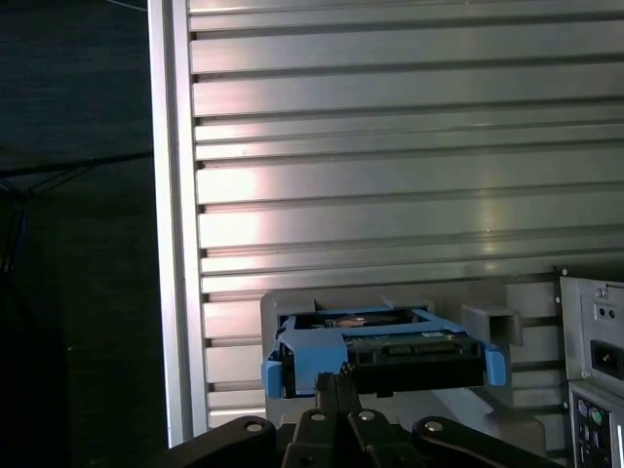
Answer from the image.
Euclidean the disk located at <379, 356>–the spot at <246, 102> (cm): 25.8
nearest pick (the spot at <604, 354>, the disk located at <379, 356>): disk located at <379, 356>
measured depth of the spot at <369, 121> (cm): 34.9
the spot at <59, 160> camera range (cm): 118.1
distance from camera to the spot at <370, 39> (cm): 35.1
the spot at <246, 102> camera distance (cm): 34.9
